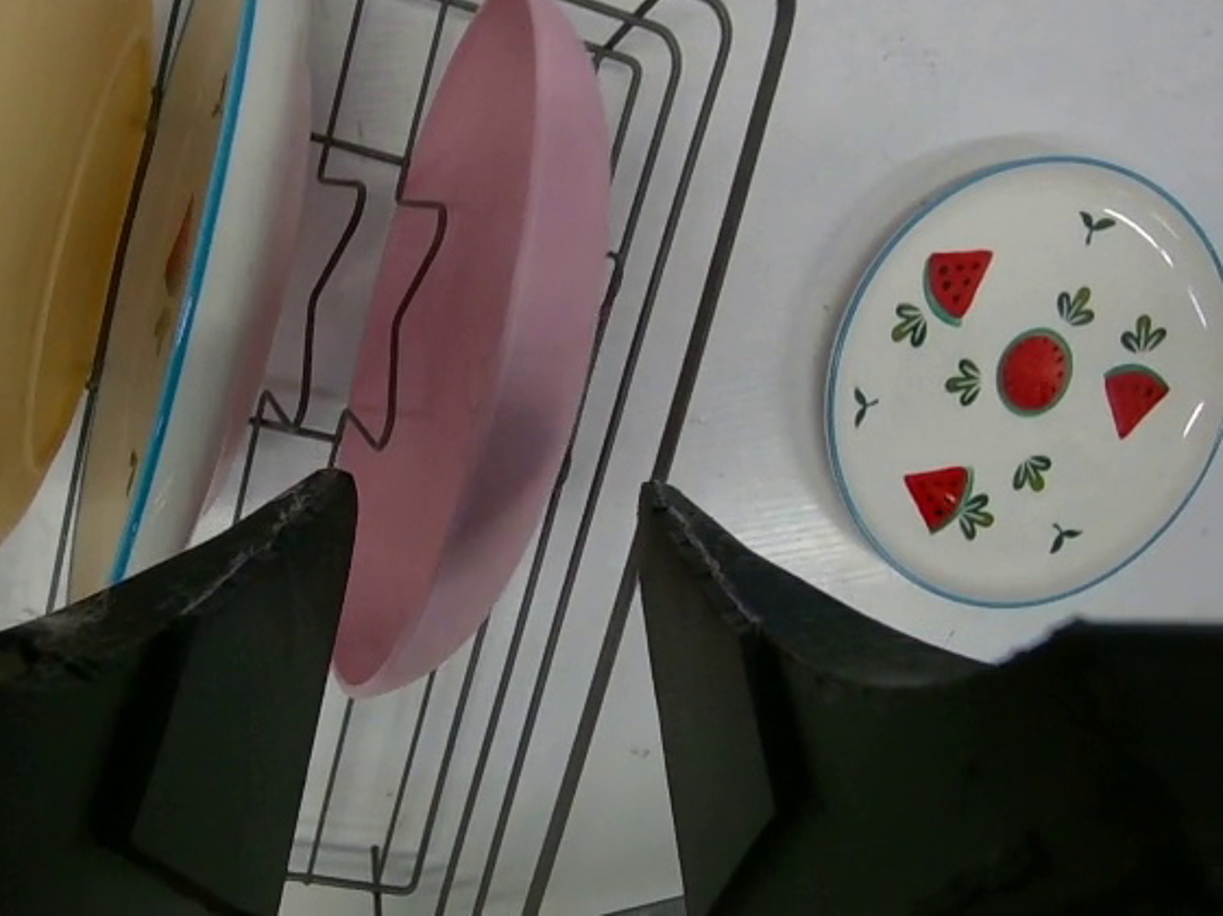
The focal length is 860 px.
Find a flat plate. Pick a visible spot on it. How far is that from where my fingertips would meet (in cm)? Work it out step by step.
Where the fingertips would meet: at (490, 496), depth ≈ 14.9 cm
Flat plate: at (1027, 382), depth ≈ 39.5 cm
Forward = object depth - fingertip depth = 39.5 - 14.9 = 24.6 cm
Right of the fingertips ≈ 24.0 cm
Down from the fingertips ≈ -2.5 cm
Total distance = √(forward² + right² + down²) = √(24.6² + 24.0² + (-2.5)²) = 34.5 cm
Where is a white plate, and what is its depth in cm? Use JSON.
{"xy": [232, 219], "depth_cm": 14.6}
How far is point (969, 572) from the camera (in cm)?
40.6
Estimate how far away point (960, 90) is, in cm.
37.3
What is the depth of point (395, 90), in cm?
33.4
